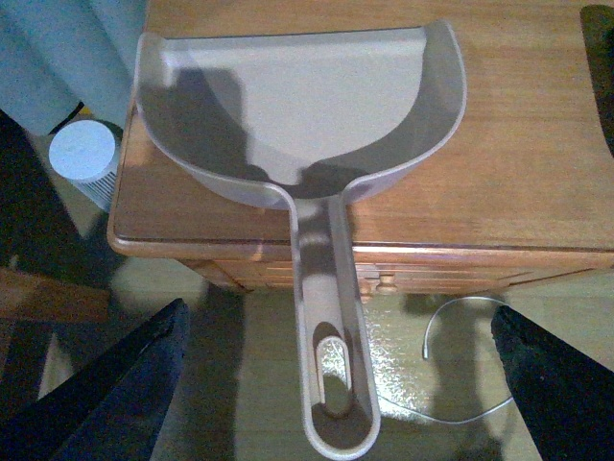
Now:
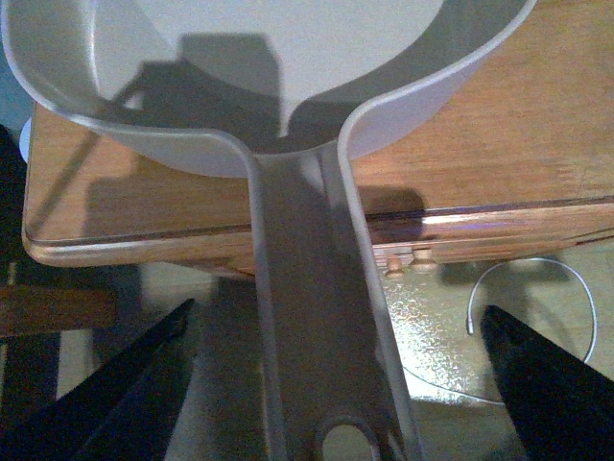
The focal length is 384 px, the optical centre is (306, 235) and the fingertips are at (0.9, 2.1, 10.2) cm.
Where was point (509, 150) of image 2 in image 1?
[444, 209]
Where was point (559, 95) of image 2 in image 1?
[478, 178]
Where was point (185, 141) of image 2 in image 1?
[247, 186]
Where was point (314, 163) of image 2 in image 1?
[324, 208]
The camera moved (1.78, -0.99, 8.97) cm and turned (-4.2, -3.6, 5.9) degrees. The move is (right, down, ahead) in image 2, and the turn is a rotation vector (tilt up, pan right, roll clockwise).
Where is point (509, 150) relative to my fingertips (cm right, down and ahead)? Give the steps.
In image 1: (444, 209)
Lens distortion: small
With the camera's turn undone = (444, 209) rotated by (4.2, 3.6, -5.9) degrees = (468, 164)
Disparity in x = 468 - 509 = -41 px
Pixels from centre = 468 - 306 = 162 px
Depth = (focal length * move right - pixels from centre * move ahead) / disparity = (384 * 1.78 - 162 * 8.97) / (-41) = (683.52 - 1453.14) / (-41) = -769.62 / (-41) = 18.8 cm
Right of the camera = (x - centre x) * depth / focal length = (509 - 306) * 18.8 / 384 = 9.9 cm
Down from the camera = (y - centre y) * depth / focal length = (150 - 235) * 18.8 / 384 = -4.2 cm
From the fingertips = (right, down, depth) - fingertips = (9.9, -4.2, 18.8) - (0.9, 2.1, 10.2) = (9.0, -6.3, 8.6) cm
Would the fingertips close on that exact spot? no
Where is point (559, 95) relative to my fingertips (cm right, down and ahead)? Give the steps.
In image 1: (478, 178)
Lens distortion: small
With the camera's turn undone = (478, 178) rotated by (4.2, 3.6, -5.9) degrees = (502, 127)
Disparity in x = 502 - 559 = -57 px
Pixels from centre = 502 - 306 = 196 px
Depth = (focal length * move right - pixels from centre * move ahead) / disparity = (384 * 1.78 - 196 * 8.97) / (-57) = (683.52 - 1758.12) / (-57) = -1074.6 / (-57) = 18.9 cm
Right of the camera ~ 12.6 cm
Down from the camera ~ -7.0 cm
From the fingertips = (right, down, depth) - fingertips = (12.6, -7.0, 18.9) - (0.9, 2.1, 10.2) = (11.7, -9.1, 8.7) cm
Would the fingertips close on that exact spot? no
